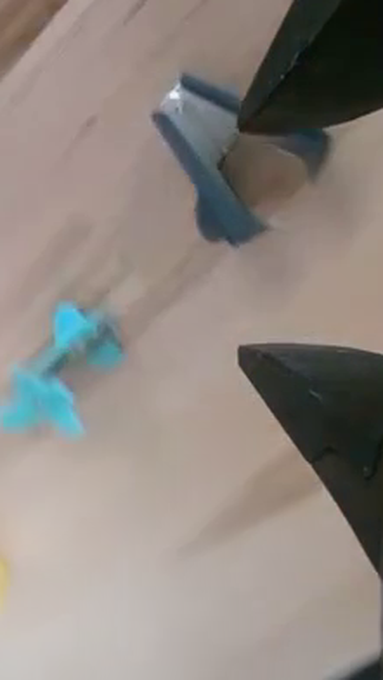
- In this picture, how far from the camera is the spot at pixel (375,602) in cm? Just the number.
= 29.9
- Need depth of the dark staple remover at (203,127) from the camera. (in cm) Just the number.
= 17.8
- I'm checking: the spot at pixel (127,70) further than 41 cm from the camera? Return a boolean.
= False
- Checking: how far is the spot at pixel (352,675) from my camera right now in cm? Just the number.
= 32.5
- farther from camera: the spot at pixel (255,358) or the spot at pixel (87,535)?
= spot at pixel (87,535)
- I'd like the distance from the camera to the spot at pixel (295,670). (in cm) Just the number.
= 32.3
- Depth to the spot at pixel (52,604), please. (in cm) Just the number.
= 29.4
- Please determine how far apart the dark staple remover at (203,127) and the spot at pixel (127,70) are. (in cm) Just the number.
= 3.2
